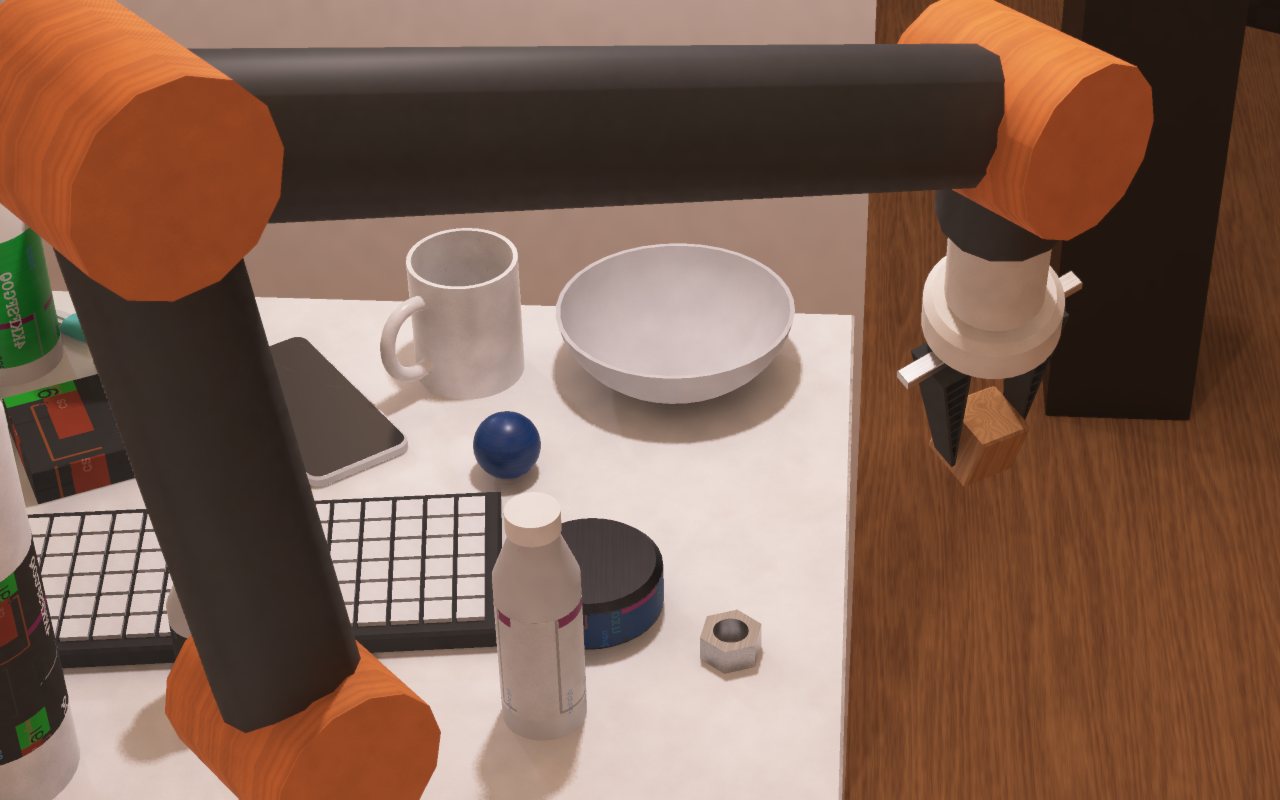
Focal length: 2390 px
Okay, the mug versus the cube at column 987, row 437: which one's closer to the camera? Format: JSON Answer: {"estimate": "cube"}
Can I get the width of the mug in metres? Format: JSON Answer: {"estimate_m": 0.09}
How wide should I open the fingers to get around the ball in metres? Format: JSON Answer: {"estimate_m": 0.04}
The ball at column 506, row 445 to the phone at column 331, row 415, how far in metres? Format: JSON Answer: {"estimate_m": 0.14}
